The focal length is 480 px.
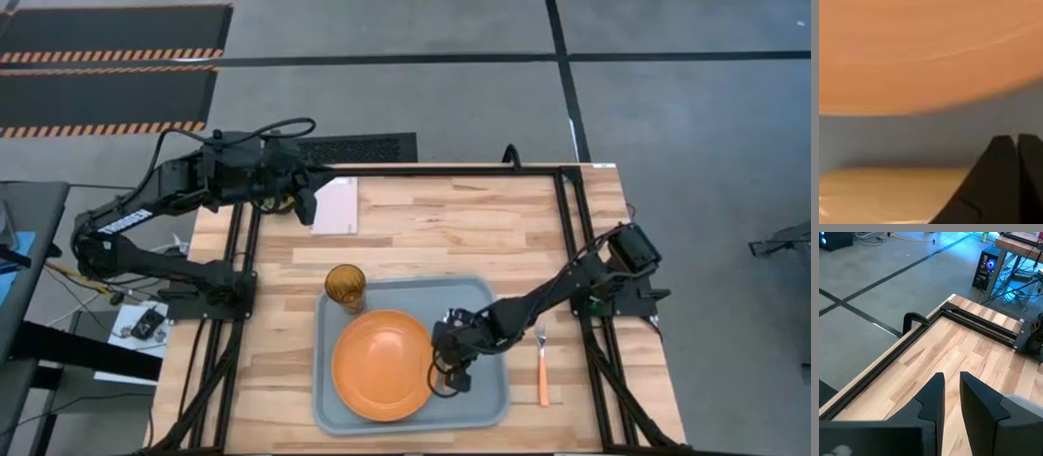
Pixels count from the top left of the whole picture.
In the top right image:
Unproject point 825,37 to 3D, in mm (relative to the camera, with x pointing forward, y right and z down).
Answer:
(132, -29, -21)

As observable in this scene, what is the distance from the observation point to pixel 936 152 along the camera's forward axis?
144 mm

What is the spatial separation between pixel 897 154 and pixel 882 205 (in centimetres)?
1.6

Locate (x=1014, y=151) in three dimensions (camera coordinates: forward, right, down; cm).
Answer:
(9.6, 1.7, 0.8)

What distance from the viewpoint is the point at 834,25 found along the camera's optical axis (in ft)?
0.44

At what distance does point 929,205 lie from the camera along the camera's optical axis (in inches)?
5.44

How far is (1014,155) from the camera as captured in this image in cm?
9.3

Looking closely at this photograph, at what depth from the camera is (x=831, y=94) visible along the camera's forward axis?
115 mm

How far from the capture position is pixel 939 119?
5.64 inches

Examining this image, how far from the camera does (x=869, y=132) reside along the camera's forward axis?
15.2cm

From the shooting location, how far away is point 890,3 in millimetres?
134

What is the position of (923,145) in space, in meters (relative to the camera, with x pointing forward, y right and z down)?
(0.146, -0.002, 0.010)

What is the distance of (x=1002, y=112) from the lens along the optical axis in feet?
0.45

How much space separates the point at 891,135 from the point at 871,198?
0.02 metres
